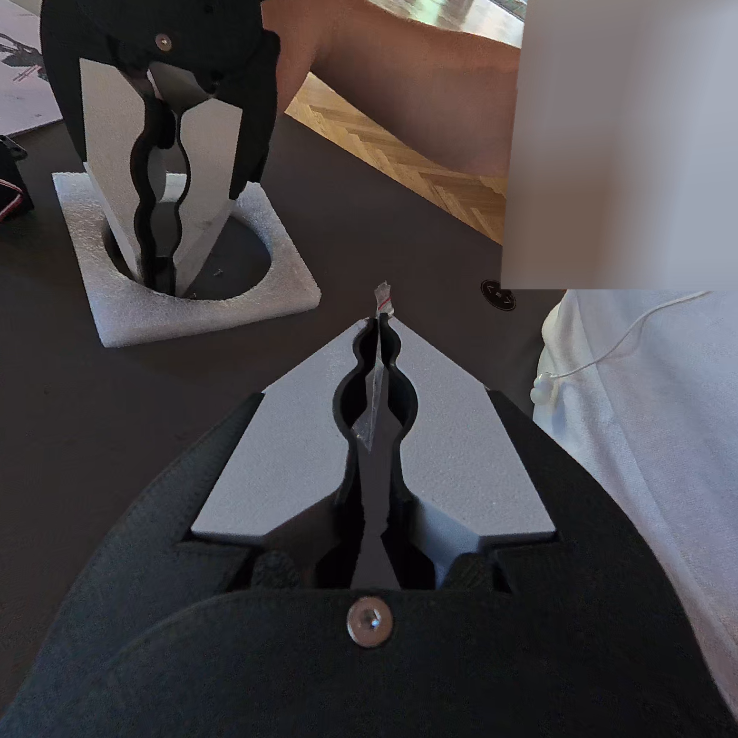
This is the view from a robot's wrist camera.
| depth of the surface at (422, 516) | 0.07 m. |
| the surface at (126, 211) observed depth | 0.19 m. |
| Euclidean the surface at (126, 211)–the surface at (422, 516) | 0.20 m. |
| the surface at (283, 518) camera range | 0.07 m. |
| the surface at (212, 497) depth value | 0.07 m. |
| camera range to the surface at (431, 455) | 0.08 m. |
